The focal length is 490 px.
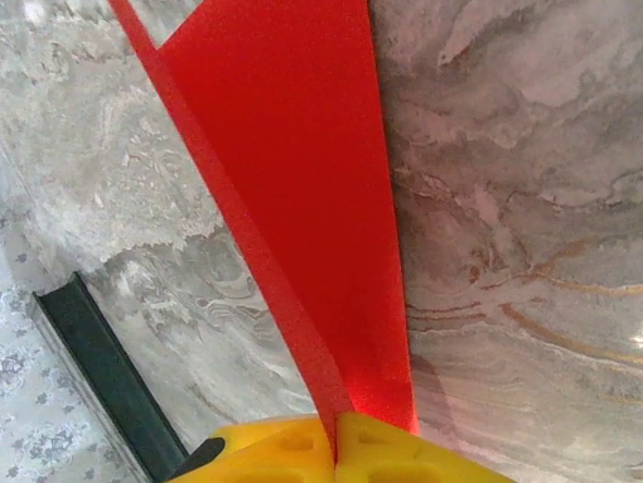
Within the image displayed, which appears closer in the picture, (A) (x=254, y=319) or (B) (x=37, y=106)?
(A) (x=254, y=319)

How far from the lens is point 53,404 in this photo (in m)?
0.62

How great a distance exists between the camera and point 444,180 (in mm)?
118

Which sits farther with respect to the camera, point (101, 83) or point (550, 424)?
point (101, 83)

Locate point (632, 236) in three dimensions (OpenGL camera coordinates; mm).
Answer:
(59, 1, -91)

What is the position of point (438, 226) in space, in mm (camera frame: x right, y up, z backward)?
(30, 4, -125)

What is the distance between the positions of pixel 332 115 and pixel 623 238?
72 millimetres

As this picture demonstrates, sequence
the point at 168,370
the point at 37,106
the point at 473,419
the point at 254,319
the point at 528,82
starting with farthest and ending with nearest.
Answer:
the point at 168,370, the point at 37,106, the point at 254,319, the point at 473,419, the point at 528,82

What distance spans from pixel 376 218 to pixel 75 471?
65.4cm

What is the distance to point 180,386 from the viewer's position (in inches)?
15.41

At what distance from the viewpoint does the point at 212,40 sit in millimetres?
140

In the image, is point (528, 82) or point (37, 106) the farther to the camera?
point (37, 106)

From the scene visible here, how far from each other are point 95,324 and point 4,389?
228 millimetres

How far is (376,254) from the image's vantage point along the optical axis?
0.453 ft

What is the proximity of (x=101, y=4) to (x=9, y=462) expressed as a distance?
23.53 inches

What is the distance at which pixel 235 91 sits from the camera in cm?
14.2

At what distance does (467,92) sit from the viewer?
0.340 feet

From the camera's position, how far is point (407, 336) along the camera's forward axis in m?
0.15

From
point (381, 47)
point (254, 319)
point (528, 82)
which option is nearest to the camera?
point (528, 82)

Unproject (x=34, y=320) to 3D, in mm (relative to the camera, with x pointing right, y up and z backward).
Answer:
(-337, -94, -578)

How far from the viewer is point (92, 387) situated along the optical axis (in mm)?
466

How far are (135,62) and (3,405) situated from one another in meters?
0.57

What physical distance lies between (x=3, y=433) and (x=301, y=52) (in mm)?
661
